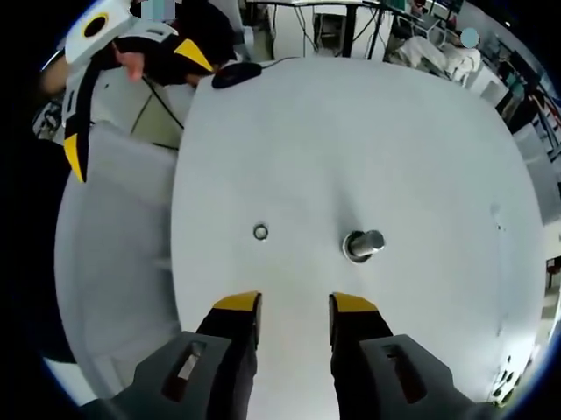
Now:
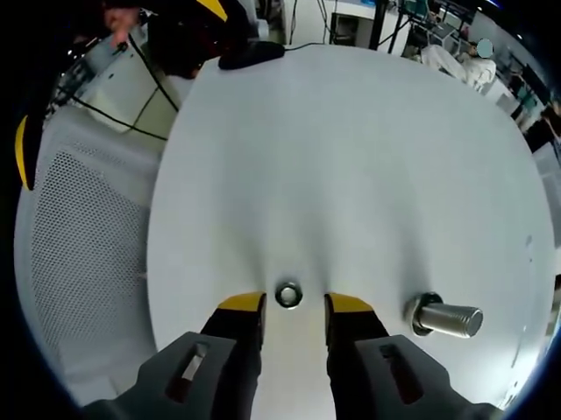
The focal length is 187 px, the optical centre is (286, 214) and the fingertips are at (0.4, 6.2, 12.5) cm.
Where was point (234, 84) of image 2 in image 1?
[226, 102]
